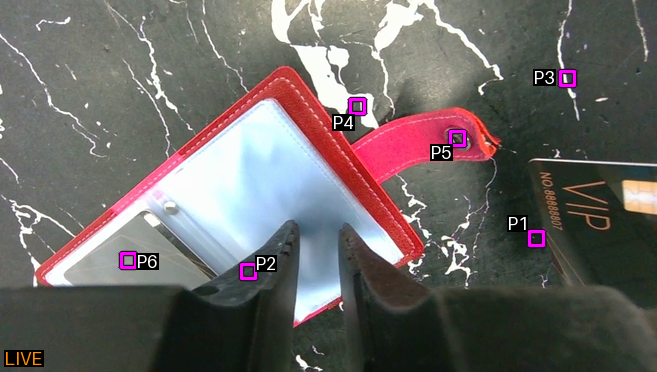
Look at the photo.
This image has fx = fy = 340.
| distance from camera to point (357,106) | 5.3 in |
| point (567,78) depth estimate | 5.1 in |
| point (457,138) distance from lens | 4.5 in |
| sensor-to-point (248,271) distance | 3.5 in |
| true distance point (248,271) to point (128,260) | 3.3 in |
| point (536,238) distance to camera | 6.3 in |
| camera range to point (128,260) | 5.6 in |
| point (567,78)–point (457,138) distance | 2.3 in |
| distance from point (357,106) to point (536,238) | 4.3 in |
